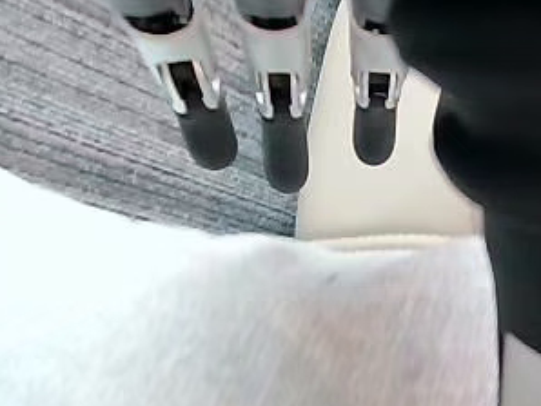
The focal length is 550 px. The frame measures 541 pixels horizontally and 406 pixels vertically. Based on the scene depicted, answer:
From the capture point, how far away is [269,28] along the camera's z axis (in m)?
0.145

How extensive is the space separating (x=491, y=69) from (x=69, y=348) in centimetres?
15.3

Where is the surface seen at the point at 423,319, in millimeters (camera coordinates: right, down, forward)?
(39, 30, 135)

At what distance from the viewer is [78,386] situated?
0.528 feet

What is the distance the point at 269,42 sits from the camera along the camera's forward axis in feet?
0.497

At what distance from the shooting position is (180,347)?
163 mm

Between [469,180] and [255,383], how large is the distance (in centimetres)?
11.4

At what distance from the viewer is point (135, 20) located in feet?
0.476

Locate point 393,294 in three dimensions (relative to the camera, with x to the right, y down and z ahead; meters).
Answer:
(0.032, 0.024, 0.140)

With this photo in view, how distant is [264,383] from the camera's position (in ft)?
0.497

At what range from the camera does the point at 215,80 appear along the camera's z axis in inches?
6.66

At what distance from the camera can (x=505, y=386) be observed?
6.5 centimetres

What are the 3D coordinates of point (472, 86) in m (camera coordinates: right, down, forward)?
(0.019, -0.011, 0.051)

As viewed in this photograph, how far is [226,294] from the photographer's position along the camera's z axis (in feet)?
0.550
